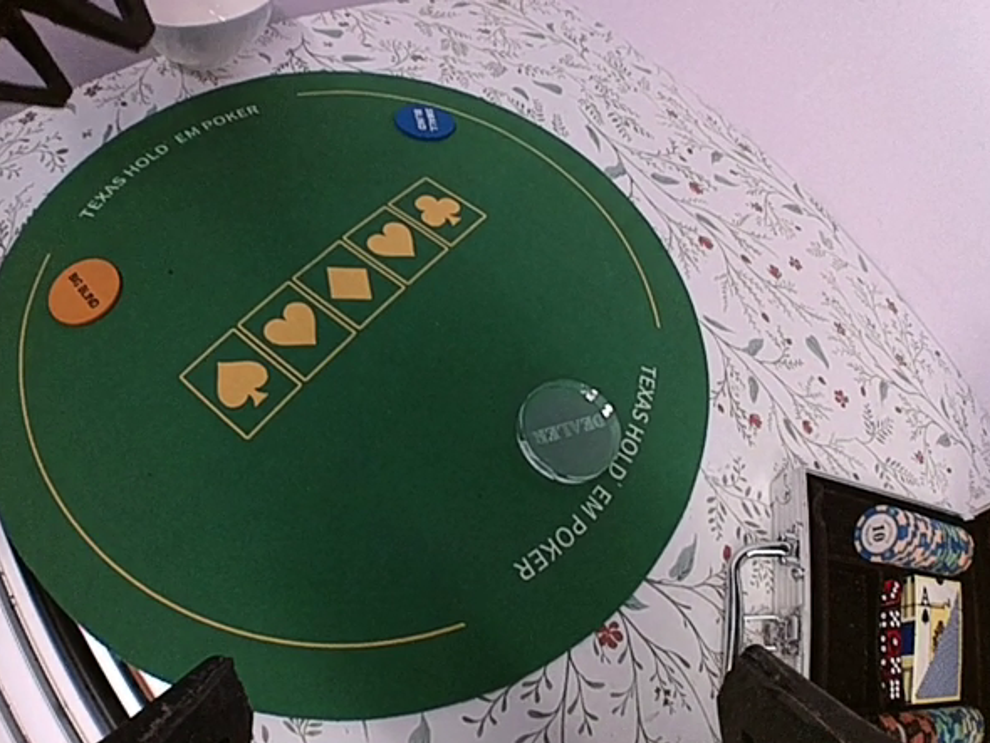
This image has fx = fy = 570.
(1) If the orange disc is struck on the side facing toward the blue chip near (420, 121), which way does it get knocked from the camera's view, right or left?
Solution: Left.
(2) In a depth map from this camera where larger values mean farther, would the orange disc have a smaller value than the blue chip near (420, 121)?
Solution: Yes.
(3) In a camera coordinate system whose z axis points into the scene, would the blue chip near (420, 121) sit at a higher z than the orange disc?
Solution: Yes.
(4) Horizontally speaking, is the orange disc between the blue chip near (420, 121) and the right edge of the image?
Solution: No.
